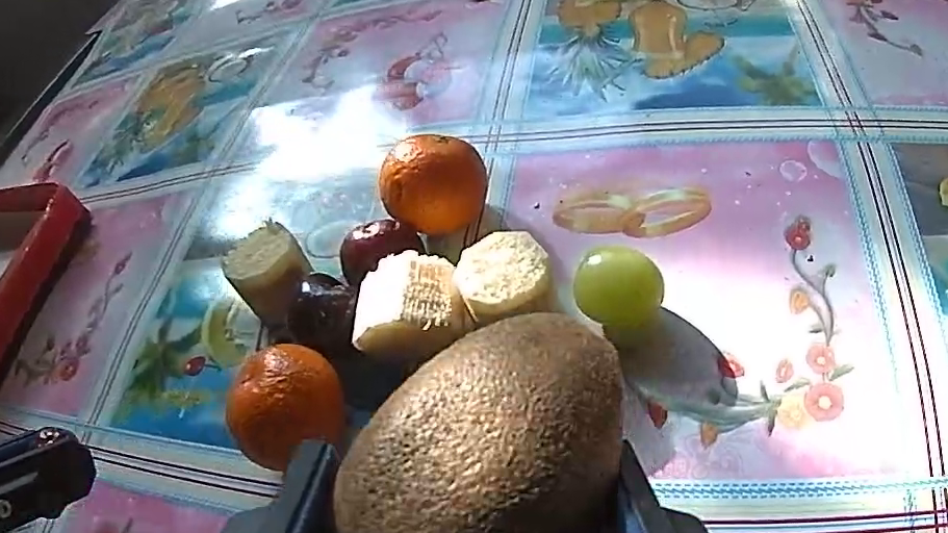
If the camera faces along -z, as in OpenGL, which would have the larger z coordinate, the green grape at (x=617, y=285) or the brown kiwi?
A. the green grape B. the brown kiwi
=> B
Which of the green grape at (x=617, y=285) or the brown kiwi could a straight wire from the camera reach using the shorter length?
A. the brown kiwi B. the green grape
=> A
If the image is revealed gradually from the bottom up, which of the green grape at (x=617, y=285) or the brown kiwi appears last?
A. the green grape B. the brown kiwi
=> A
